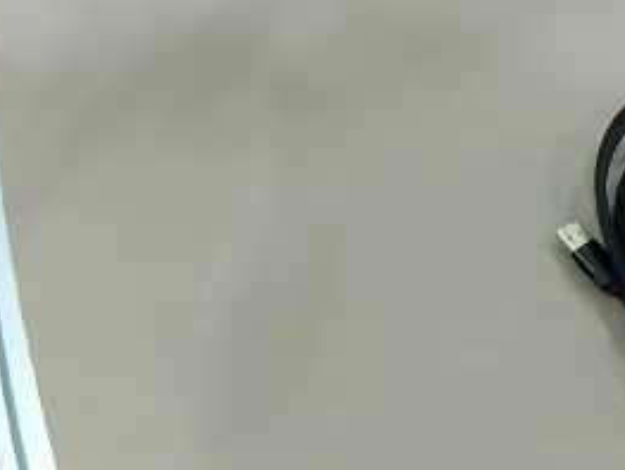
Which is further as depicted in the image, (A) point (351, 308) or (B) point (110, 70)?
(B) point (110, 70)

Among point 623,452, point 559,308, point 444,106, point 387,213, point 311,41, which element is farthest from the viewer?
point 311,41

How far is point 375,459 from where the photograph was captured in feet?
1.101

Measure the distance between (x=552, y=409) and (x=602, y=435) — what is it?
0.023 metres

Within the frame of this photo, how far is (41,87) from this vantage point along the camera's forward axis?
1.510 ft

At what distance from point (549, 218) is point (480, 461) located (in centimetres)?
11.7

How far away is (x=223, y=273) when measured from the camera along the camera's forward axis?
0.386 metres

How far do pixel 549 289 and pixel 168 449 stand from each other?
0.579ft

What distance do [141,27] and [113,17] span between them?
2.2 cm

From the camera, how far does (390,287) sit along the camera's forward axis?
372 mm

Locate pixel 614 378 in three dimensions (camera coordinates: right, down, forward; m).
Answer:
(0.125, 0.058, 0.338)

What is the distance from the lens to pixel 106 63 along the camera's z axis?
46.0 cm

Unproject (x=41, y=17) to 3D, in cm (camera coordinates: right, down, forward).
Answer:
(-16.3, -13.1, 48.9)

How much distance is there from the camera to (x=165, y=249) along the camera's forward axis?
0.397 meters

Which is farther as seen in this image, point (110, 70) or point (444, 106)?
point (110, 70)

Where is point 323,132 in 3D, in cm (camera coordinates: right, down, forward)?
(0.4, -5.0, 41.7)

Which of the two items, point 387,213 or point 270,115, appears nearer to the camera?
point 387,213

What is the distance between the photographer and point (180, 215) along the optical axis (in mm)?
405

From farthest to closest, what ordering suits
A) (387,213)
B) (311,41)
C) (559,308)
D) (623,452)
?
(311,41) > (387,213) > (559,308) > (623,452)

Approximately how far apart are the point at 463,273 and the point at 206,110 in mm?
157

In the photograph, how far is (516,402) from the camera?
33.9 centimetres

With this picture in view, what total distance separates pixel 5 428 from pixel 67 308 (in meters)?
0.180

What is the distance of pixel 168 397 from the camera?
1.185 ft
